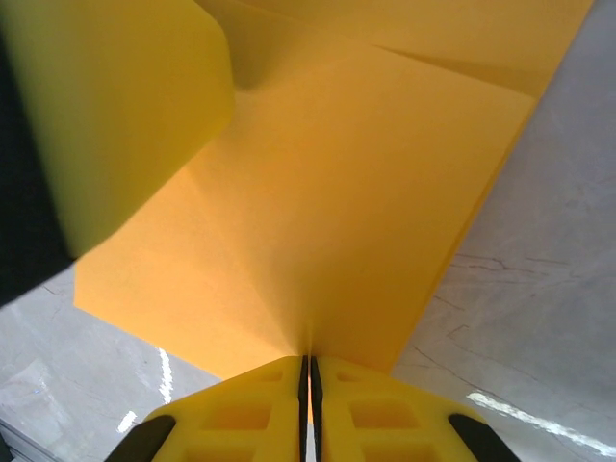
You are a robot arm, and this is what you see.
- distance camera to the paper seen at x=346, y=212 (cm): 7.3
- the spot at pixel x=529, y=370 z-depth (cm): 7.1
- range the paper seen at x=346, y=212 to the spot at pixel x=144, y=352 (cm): 9.7
